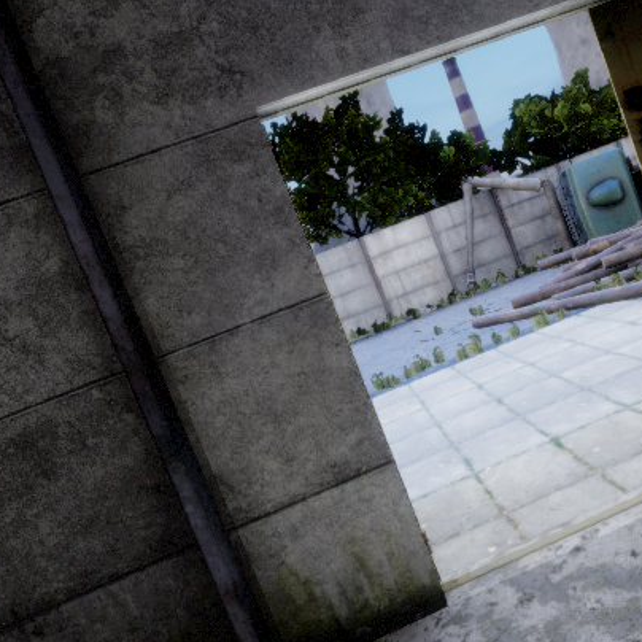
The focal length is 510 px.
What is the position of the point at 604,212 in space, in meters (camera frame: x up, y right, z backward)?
(3.66, 9.55, -15.76)

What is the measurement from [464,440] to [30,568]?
16.0 feet

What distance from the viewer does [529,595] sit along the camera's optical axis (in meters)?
3.58

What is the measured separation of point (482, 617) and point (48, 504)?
3099 millimetres

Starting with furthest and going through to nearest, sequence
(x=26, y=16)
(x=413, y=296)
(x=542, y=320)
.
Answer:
(x=413, y=296) > (x=542, y=320) > (x=26, y=16)

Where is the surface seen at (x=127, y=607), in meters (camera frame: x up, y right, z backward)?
(-1.98, -1.30, -3.89)

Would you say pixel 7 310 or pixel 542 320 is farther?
pixel 542 320

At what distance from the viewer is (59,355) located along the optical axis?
3744mm

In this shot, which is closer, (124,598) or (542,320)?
(124,598)

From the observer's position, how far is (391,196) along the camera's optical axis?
2261 centimetres

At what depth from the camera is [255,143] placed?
359 centimetres

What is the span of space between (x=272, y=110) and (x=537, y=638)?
400 centimetres

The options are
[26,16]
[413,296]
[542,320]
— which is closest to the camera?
[26,16]

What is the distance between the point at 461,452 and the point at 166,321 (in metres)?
4.36

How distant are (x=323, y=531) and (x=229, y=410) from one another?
1.11 meters

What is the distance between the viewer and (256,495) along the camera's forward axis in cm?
380

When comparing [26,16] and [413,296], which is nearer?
[26,16]

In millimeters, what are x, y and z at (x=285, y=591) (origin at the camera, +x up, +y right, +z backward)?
(-1938, -223, -3863)

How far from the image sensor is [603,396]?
20.5 ft

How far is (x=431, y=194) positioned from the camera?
28.8 meters

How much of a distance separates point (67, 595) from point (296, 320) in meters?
2.44

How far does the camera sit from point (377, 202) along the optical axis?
23082 mm

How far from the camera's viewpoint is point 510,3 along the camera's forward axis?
3.45 metres
